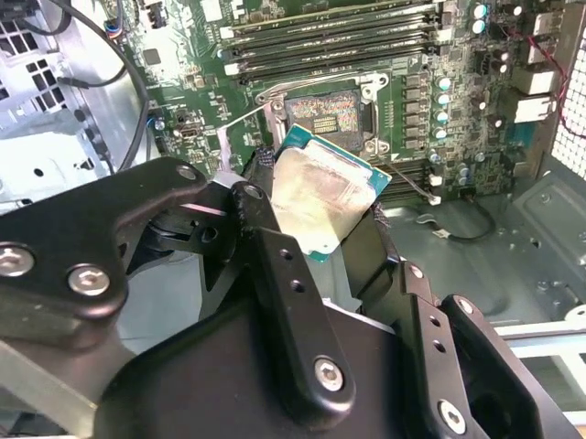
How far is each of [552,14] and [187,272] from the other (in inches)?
12.92

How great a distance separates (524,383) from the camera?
8.6cm

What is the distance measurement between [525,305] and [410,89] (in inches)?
6.77

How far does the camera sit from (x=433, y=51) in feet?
0.823

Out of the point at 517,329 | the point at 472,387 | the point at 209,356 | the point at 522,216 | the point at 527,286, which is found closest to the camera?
the point at 209,356

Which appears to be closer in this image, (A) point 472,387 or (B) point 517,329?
(A) point 472,387

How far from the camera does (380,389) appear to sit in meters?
0.073

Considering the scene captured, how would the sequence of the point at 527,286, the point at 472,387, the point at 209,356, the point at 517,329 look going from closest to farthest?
the point at 209,356 < the point at 472,387 < the point at 517,329 < the point at 527,286

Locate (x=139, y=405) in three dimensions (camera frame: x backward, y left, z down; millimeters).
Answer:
(-51, 21, 27)

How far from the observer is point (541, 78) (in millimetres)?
246

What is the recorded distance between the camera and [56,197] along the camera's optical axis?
7.2 cm

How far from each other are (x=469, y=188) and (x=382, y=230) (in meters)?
0.230

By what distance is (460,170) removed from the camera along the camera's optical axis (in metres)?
0.312

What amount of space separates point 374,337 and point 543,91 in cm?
25.5

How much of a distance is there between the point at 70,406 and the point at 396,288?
0.086 meters

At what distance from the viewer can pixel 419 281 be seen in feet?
0.376

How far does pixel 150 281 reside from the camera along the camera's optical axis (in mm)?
315

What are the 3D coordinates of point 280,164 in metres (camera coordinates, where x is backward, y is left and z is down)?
(-0.136, 0.004, -0.020)

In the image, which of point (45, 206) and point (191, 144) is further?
point (191, 144)

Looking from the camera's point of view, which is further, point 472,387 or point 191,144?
point 191,144

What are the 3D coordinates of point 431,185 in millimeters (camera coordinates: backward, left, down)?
(-308, -119, -28)

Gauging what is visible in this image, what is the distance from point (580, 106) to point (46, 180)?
351mm

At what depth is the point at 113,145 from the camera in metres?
0.324
